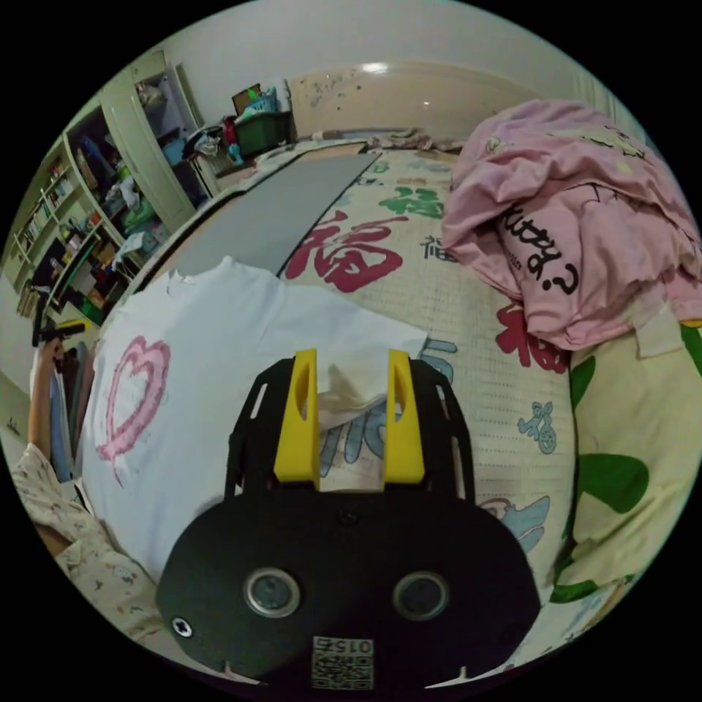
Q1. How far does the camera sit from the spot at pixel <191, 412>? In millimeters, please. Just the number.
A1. 317

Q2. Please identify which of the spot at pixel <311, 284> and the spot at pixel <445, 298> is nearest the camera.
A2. spot at pixel <445, 298>

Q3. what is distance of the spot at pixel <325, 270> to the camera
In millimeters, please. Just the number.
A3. 423

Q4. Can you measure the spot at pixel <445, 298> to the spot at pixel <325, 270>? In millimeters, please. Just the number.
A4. 257

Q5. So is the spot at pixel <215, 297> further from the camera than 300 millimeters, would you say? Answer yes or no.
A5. yes

